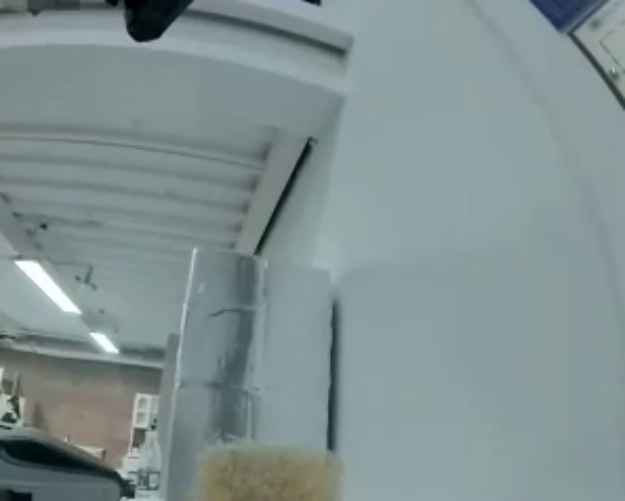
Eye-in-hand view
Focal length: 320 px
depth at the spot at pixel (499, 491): 29 cm
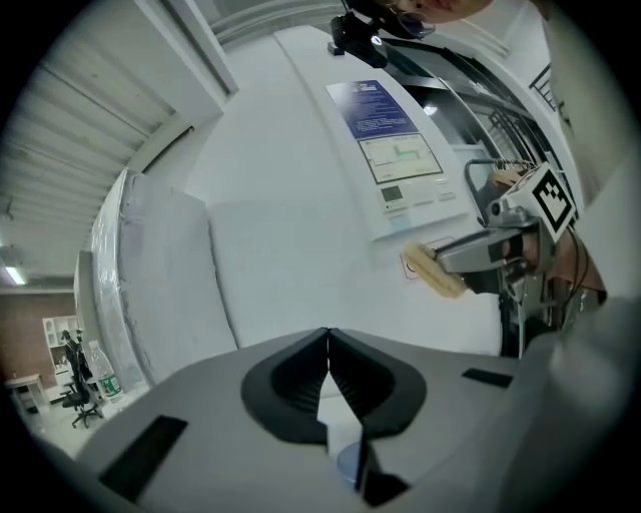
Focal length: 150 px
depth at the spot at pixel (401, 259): 49 cm
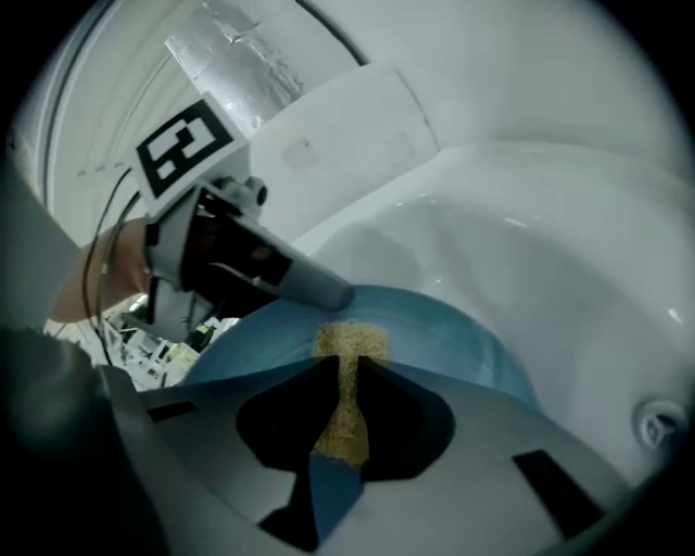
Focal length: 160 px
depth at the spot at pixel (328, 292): 11 cm
